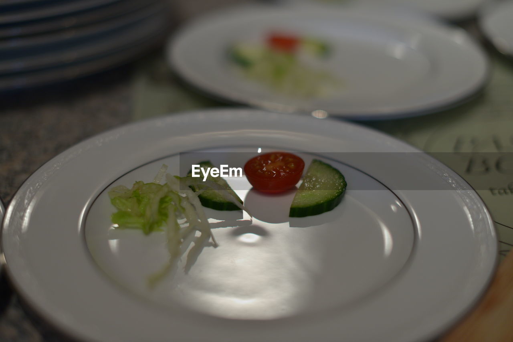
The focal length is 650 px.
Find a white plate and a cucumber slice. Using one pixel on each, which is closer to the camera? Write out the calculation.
White plate: at (357, 60), depth ≈ 50.0 cm
Cucumber slice: at (318, 190), depth ≈ 31.0 cm
Comparison: 31.0 < 50.0
Closer to the camera: cucumber slice
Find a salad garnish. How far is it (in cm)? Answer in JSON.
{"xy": [166, 214], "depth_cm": 30.0}
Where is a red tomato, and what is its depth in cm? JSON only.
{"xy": [274, 171], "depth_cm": 31.4}
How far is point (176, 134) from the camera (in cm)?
34.6
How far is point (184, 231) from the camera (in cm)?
29.0
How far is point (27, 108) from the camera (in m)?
0.410
